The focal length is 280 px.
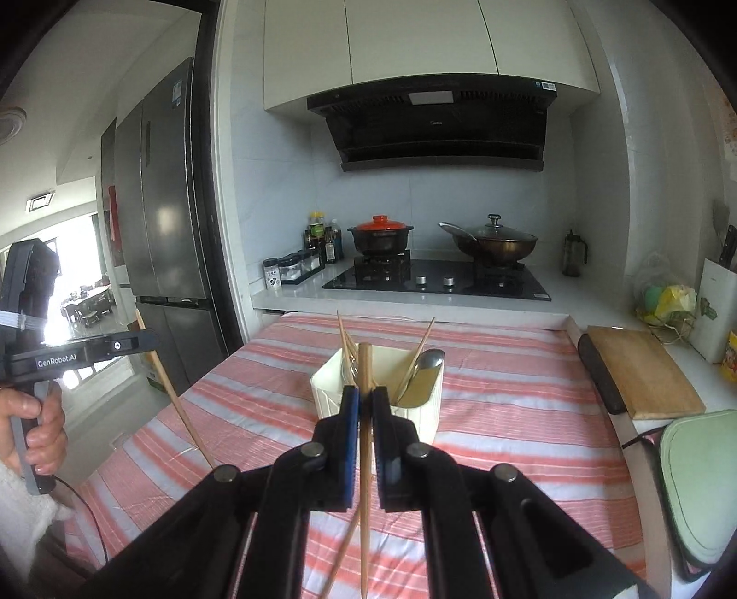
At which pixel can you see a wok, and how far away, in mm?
(491,242), 786 mm

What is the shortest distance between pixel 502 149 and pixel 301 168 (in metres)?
0.888

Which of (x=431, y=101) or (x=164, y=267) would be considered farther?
(x=164, y=267)

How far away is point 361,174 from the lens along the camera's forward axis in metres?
1.208

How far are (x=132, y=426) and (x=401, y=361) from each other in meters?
2.133

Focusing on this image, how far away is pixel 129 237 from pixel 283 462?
1.649 m

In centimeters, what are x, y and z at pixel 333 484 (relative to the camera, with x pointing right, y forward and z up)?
(-0.9, 7.4, -5.0)

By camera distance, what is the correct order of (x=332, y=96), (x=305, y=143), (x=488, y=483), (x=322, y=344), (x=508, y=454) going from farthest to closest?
(x=305, y=143), (x=332, y=96), (x=322, y=344), (x=508, y=454), (x=488, y=483)

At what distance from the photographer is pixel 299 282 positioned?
1045mm

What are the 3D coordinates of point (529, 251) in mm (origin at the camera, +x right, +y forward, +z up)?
(553, 808, 223)

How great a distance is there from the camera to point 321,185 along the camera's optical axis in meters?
1.287

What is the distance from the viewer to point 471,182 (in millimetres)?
1063

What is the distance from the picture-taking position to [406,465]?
81 millimetres

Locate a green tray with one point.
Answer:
(700,479)

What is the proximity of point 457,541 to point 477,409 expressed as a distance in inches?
17.24

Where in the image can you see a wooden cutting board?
(645,373)

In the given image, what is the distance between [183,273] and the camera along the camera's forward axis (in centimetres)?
97.7

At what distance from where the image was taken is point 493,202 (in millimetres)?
1065

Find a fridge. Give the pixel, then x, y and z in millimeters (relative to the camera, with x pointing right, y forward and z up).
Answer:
(161, 231), at (-863, 945, 374)

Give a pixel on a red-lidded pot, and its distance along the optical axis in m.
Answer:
(380, 235), 0.964 m

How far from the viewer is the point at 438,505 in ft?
0.197

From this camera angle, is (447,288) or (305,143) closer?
(447,288)
